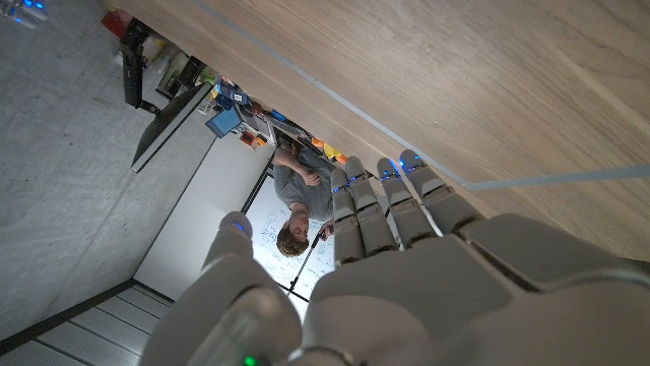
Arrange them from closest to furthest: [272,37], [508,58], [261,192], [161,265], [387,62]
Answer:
[508,58], [387,62], [272,37], [261,192], [161,265]

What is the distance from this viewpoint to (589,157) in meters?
0.249

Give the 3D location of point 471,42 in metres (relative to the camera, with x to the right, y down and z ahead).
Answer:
(0.132, -0.127, 0.204)

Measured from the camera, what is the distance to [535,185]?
339 millimetres

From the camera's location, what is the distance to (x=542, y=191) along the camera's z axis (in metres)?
0.344

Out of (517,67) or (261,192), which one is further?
(261,192)

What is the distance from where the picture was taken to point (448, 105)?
28.4cm

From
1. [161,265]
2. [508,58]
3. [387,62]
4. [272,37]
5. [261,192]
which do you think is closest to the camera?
[508,58]

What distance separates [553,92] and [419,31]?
0.132 meters

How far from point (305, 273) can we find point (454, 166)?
151.3 cm

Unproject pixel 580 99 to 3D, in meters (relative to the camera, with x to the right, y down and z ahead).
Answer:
(0.226, -0.078, 0.200)

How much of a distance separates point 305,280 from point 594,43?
1.756 metres

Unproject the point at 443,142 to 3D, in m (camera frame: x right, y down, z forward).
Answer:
(0.187, -0.075, 0.359)

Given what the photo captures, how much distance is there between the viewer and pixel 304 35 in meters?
0.302

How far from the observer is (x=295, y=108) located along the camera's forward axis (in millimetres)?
530

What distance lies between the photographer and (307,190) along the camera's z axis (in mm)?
1439

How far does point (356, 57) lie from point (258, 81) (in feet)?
0.965

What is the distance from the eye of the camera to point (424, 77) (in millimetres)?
266

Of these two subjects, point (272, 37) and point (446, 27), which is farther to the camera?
point (272, 37)

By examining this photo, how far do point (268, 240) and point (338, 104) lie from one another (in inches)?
62.80

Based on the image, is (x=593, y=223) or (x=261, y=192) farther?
(x=261, y=192)

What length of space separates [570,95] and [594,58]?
37mm

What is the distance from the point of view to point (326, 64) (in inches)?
13.09
